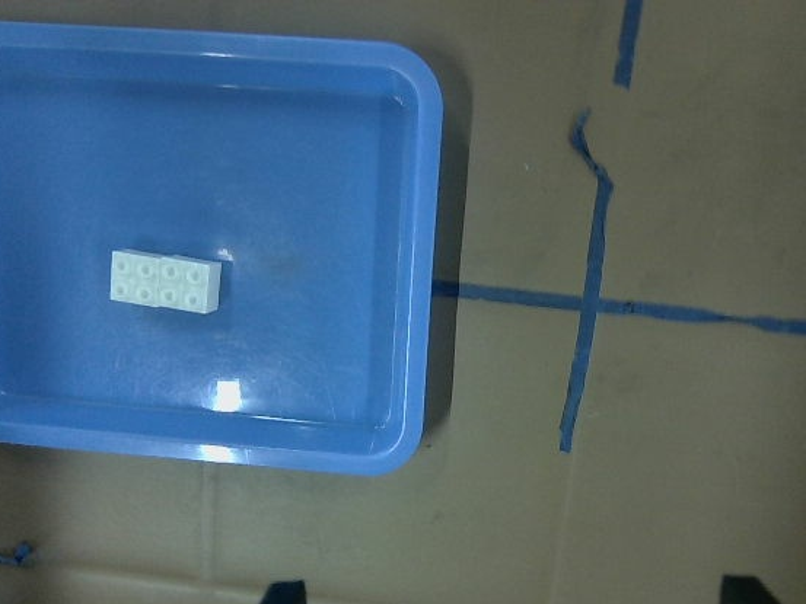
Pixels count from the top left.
Query: Going by the photo, to move the blue tray @ (273,156) to where the block @ (133,269) is, would you go right or left?
Result: Left
Query: Toward the block @ (133,269), does the blue tray @ (273,156) need to move up or down in the image?
Result: Down
Query: Quick one: the block @ (133,269) narrower than 0.07 m?
Result: Yes
